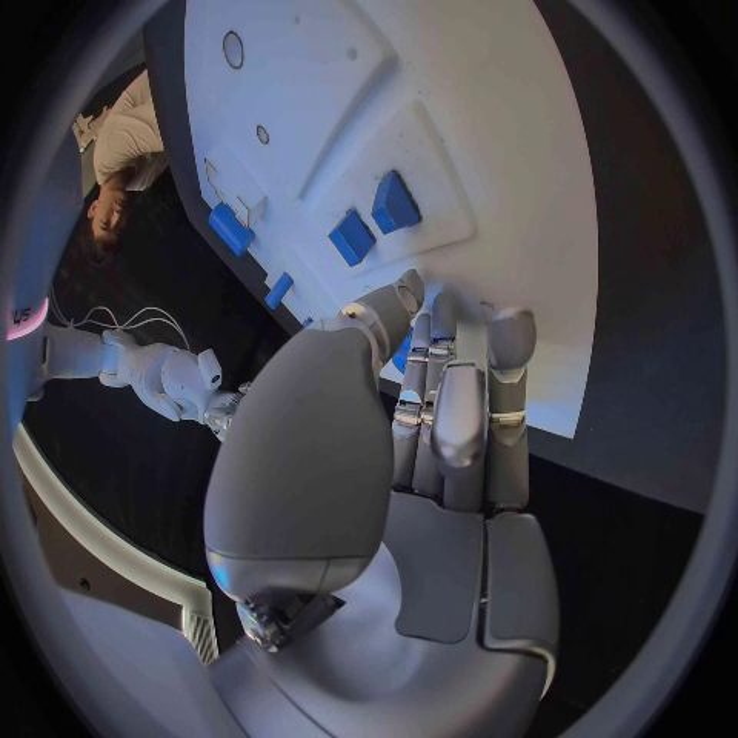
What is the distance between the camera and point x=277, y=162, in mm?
Somewhere near 107 mm.
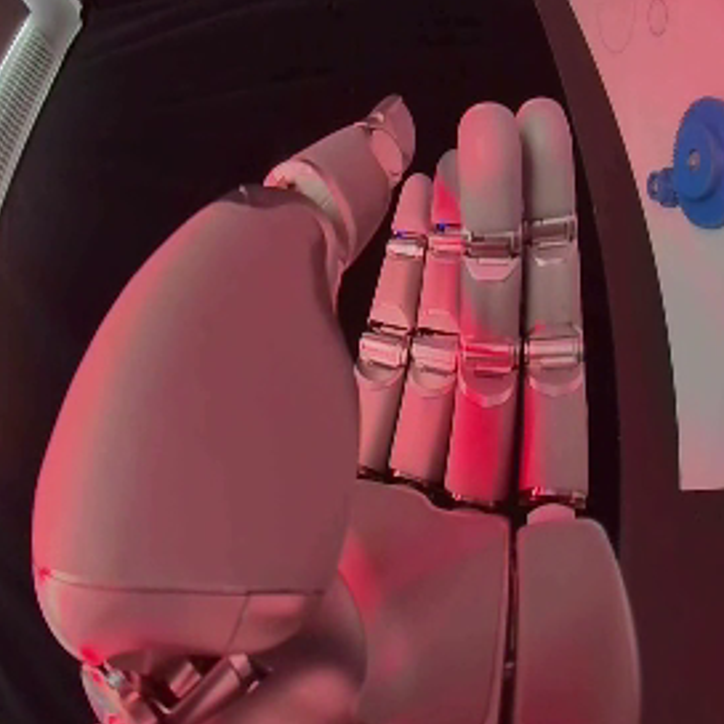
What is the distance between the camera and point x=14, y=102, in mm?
Somewhere near 845 mm.
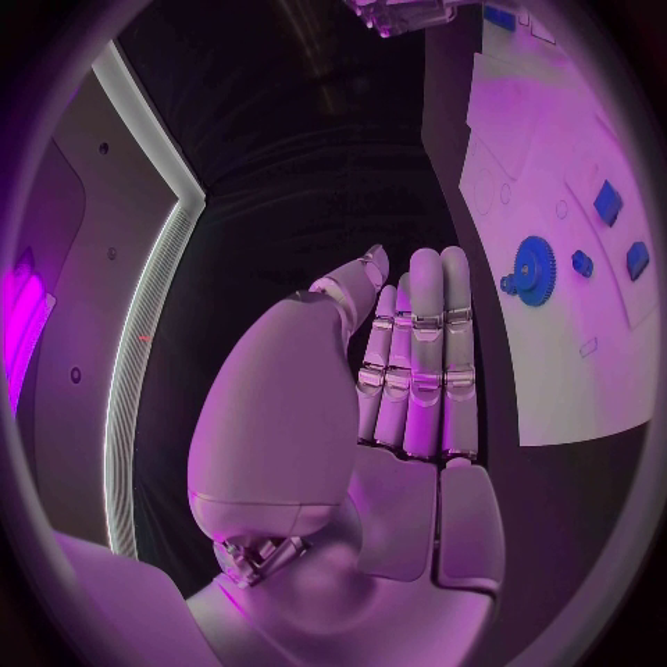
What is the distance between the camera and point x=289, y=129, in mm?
Somewhere near 1001 mm.
